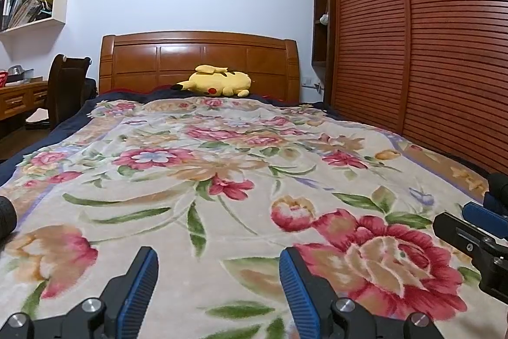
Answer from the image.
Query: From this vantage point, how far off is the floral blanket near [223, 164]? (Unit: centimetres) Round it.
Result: Roughly 65 centimetres from the viewpoint.
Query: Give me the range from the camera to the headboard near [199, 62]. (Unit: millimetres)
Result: The depth is 1758 millimetres.
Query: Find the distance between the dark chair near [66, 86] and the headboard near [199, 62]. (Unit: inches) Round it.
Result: roughly 38 inches
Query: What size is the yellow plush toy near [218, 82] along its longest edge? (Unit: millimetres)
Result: I make the yellow plush toy near [218, 82] about 404 millimetres.
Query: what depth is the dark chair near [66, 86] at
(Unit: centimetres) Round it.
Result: Its depth is about 114 centimetres.
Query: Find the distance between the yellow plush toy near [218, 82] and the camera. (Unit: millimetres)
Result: The yellow plush toy near [218, 82] sits about 1617 millimetres away.
